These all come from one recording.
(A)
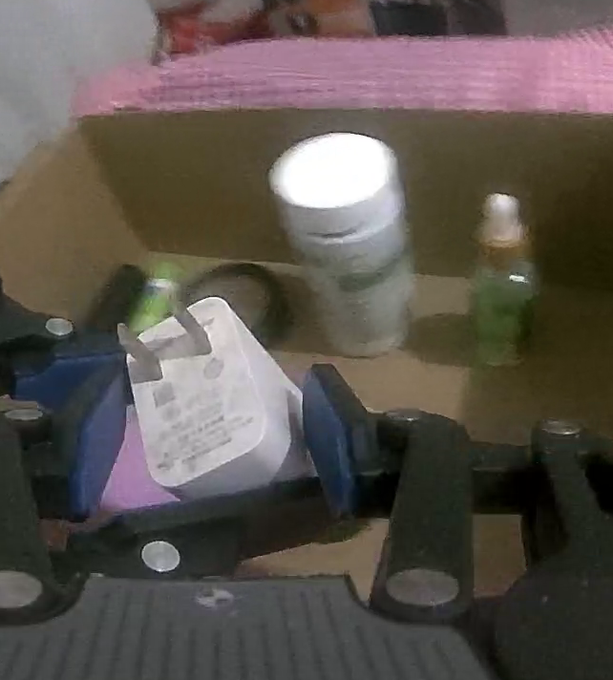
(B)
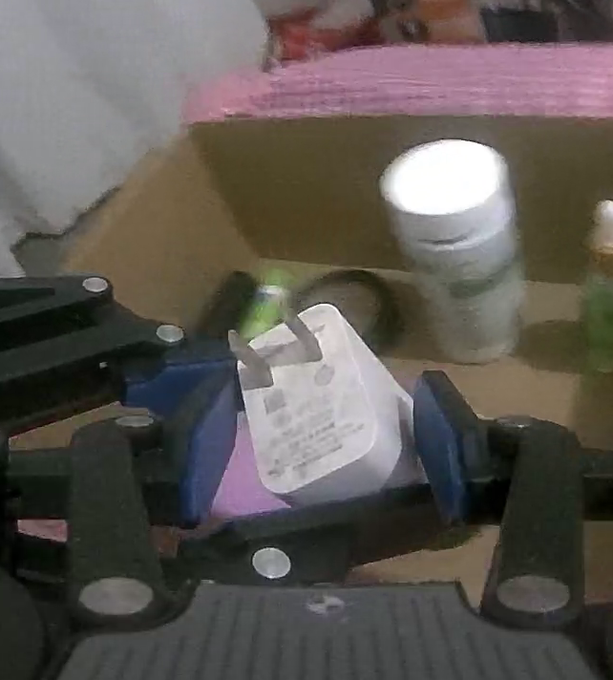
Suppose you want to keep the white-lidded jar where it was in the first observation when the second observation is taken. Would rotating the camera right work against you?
no

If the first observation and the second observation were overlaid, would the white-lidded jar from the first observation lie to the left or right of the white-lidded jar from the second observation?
left

